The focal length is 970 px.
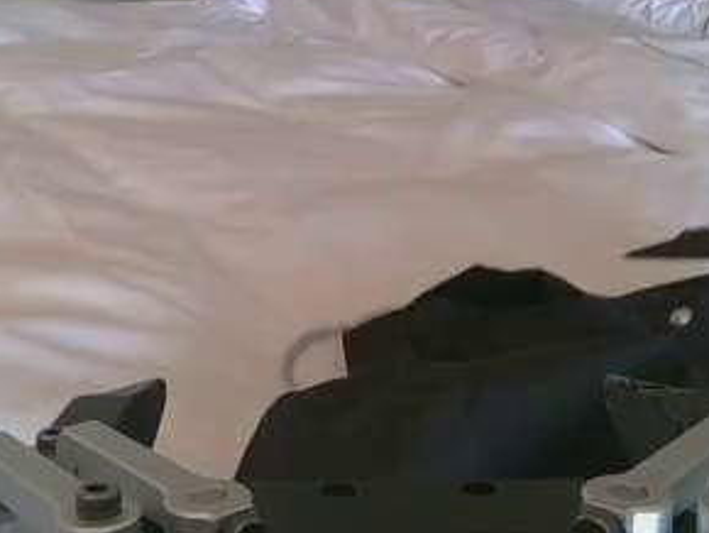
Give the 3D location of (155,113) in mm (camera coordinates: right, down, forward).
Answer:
(-196, -151, 934)

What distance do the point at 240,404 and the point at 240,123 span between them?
1.598 ft

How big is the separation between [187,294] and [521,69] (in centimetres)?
69.3

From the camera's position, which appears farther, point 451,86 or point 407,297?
point 451,86

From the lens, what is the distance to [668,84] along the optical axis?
103.4cm

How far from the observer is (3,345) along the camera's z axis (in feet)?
1.640

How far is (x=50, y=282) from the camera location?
1.885ft

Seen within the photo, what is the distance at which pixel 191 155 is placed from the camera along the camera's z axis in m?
0.811

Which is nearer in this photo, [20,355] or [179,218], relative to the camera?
[20,355]

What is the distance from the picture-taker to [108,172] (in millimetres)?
770

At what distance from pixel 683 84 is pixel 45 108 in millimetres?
666

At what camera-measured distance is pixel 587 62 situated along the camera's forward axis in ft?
3.628

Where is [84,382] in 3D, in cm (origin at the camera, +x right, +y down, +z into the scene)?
(-13.4, 5.7, 48.3)

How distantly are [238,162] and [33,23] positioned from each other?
617 millimetres

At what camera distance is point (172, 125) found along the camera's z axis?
90.3 cm

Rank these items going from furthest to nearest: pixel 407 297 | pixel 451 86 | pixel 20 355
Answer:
pixel 451 86 > pixel 407 297 > pixel 20 355

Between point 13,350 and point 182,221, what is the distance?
21.6 cm

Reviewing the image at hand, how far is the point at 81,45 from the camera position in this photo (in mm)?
1175

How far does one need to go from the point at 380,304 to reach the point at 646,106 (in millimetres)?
537

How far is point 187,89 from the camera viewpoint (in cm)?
104.0

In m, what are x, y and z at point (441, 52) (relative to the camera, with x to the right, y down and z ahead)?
(0.114, -0.284, 1.258)

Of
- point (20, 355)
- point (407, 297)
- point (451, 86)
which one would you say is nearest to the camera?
point (20, 355)
